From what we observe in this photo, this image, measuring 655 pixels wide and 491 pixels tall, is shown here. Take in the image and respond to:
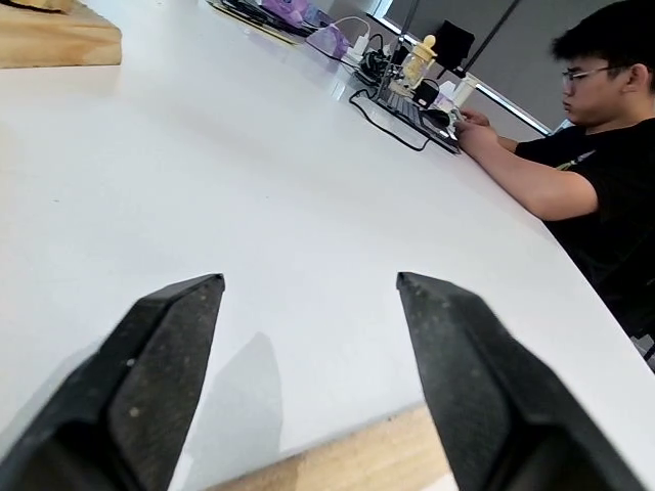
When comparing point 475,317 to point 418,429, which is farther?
point 418,429

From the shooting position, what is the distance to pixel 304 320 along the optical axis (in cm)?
14.3

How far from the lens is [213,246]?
0.150 metres

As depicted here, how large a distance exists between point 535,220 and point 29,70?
76.9 cm

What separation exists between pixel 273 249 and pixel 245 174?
0.242 feet

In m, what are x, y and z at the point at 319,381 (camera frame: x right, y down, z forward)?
(0.000, 0.047, 0.124)

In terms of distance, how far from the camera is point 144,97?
0.225 m

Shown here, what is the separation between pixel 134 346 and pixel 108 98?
21.2 centimetres

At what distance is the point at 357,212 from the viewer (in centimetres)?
26.1

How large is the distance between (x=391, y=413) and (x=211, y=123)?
238mm

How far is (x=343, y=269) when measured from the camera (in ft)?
0.611

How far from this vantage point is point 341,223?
230 mm

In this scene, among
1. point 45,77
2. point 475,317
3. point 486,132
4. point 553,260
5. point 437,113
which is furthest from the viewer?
point 437,113

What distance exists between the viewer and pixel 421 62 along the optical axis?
1.014 meters

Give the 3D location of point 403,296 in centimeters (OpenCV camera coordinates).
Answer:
(2.7, 1.1, 9.9)

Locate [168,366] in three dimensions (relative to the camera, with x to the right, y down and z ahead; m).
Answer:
(-0.032, 0.022, 0.066)

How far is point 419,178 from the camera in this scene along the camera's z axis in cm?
43.2

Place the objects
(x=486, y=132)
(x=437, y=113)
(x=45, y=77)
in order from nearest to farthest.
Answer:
(x=45, y=77)
(x=486, y=132)
(x=437, y=113)

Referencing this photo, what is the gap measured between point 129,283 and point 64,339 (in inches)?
1.11

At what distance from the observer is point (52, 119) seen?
0.524 feet

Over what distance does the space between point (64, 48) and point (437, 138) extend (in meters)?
0.697

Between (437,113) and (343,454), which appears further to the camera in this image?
(437,113)
